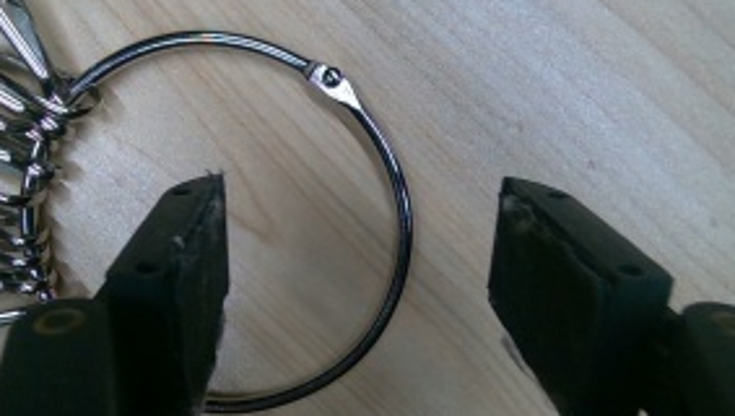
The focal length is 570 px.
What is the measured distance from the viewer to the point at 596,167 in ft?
0.449

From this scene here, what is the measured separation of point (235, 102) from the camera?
0.422 feet

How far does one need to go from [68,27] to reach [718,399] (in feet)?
0.444

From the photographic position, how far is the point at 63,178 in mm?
125

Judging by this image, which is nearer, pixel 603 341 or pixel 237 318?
pixel 603 341

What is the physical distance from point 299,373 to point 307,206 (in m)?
0.040

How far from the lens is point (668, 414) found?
7.1cm

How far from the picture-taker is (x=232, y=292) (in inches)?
5.23

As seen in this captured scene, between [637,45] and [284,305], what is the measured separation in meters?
0.102

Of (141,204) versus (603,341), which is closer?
(603,341)

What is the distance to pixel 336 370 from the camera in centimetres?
13.4

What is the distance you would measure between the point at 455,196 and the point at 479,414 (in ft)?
0.175

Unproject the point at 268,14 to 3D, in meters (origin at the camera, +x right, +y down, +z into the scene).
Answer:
(-0.023, -0.044, 0.127)

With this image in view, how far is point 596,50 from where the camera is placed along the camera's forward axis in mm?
134

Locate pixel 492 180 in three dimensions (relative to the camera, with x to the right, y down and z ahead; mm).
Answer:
(29, -6, 136)

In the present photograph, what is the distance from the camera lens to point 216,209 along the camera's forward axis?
0.317 feet

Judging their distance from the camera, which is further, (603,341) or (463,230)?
(463,230)

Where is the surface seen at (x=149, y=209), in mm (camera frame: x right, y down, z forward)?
(-51, 0, 128)

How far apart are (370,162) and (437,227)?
2.2cm

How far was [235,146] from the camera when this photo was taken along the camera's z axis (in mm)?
130

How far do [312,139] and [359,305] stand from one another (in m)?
0.041
